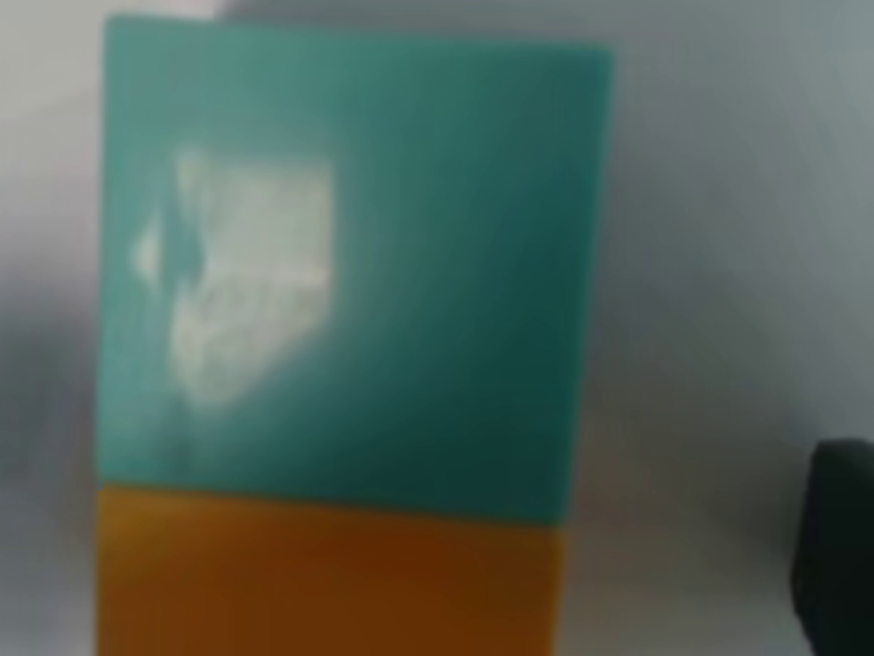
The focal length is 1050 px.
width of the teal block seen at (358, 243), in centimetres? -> about 4.3 cm
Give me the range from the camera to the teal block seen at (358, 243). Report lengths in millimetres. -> about 93 mm
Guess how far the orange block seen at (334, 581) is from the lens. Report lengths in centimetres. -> about 9.8 cm
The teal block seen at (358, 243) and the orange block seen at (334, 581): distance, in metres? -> about 0.032 m
